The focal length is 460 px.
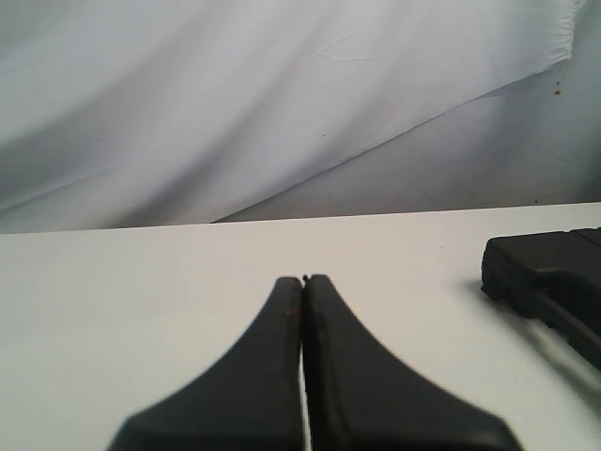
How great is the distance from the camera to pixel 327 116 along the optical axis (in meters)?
0.92

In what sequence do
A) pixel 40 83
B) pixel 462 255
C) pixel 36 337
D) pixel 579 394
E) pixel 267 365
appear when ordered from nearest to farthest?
pixel 267 365 < pixel 579 394 < pixel 36 337 < pixel 462 255 < pixel 40 83

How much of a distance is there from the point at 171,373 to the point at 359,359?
1.259ft

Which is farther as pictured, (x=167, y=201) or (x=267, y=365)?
(x=167, y=201)

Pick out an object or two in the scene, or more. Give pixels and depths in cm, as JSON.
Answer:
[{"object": "case", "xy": [549, 272], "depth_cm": 46.3}]

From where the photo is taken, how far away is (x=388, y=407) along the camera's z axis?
6.0 cm

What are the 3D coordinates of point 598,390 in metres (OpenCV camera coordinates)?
(0.248, 0.154, 0.386)

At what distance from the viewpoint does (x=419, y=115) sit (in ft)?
3.10

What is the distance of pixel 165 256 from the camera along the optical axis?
613 millimetres

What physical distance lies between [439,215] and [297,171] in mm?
335

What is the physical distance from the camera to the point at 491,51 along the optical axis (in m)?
0.91

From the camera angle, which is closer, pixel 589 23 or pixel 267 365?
pixel 267 365

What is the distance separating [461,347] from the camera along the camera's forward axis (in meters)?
0.44

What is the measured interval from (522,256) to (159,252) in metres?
0.44

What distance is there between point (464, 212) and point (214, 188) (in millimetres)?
482

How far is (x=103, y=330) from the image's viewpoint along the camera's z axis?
0.48 metres

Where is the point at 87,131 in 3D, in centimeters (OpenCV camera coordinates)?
(-36.8, -12.8, 81.1)

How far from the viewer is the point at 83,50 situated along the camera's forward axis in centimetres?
77.0
